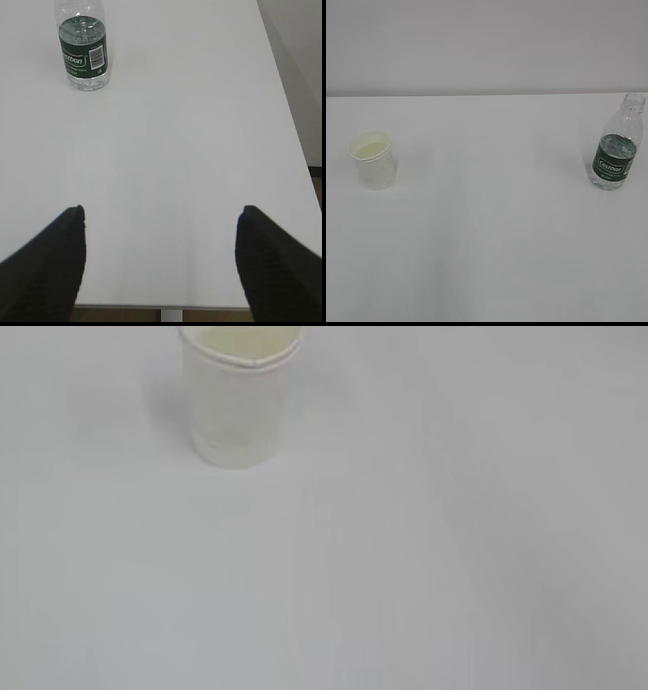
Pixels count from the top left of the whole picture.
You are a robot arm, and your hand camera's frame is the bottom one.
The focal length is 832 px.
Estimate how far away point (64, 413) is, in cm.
51.8
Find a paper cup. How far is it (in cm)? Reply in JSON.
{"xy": [242, 368], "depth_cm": 43.7}
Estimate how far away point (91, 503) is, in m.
0.47
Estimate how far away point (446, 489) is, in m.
0.48
